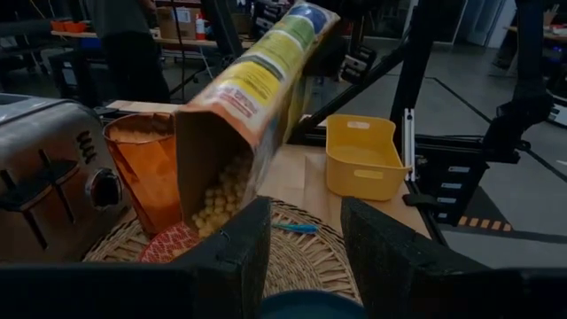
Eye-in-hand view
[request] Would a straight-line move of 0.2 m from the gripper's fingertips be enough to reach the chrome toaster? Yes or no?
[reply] No.
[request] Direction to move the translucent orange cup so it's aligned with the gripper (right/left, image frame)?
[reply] Right.
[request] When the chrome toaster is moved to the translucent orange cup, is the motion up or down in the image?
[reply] Up.
